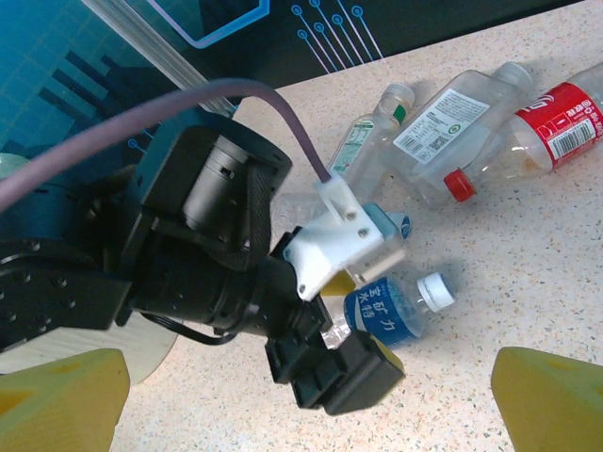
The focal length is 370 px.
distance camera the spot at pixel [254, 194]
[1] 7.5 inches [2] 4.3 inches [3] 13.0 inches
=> [1] 7.5 inches
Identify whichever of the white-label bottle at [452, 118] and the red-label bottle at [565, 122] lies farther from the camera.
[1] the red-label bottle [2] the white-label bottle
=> [2] the white-label bottle
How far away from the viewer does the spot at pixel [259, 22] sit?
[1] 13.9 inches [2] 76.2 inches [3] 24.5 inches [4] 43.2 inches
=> [3] 24.5 inches
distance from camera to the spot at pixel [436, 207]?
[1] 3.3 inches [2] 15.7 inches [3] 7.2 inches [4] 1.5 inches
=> [2] 15.7 inches
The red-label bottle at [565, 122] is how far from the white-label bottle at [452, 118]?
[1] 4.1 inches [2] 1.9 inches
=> [1] 4.1 inches
